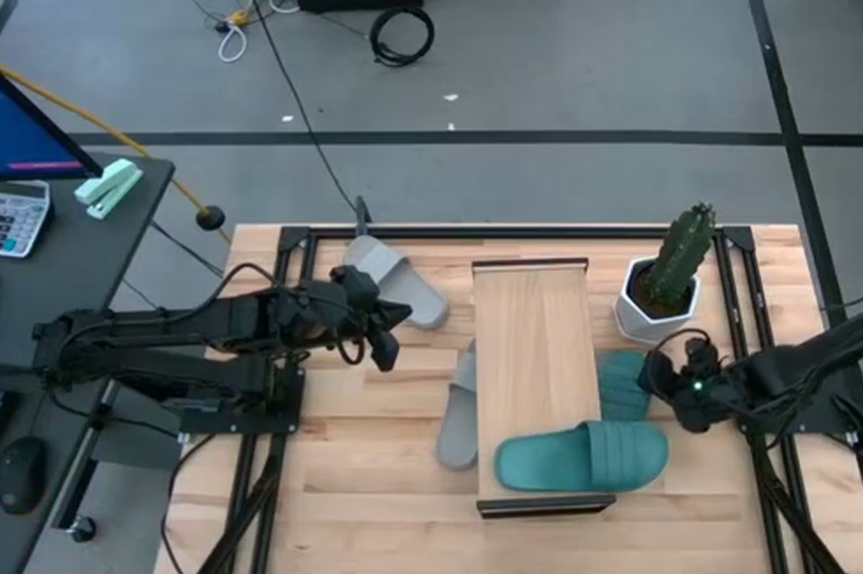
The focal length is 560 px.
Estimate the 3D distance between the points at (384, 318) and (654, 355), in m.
0.419
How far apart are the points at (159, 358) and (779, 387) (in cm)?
88.5
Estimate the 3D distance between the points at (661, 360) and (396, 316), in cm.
41.7
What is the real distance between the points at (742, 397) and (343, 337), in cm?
57.3
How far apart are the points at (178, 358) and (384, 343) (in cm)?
32.7
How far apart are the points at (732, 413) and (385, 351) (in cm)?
49.7
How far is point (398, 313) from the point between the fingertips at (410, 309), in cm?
3.7
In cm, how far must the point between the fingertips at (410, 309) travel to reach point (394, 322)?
4.0
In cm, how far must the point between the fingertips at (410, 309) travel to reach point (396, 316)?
4.3
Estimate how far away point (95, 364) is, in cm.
75.3
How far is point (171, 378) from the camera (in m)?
0.829
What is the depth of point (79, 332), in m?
0.686
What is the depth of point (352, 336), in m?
0.818
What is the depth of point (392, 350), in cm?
78.6
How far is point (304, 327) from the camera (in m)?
0.718
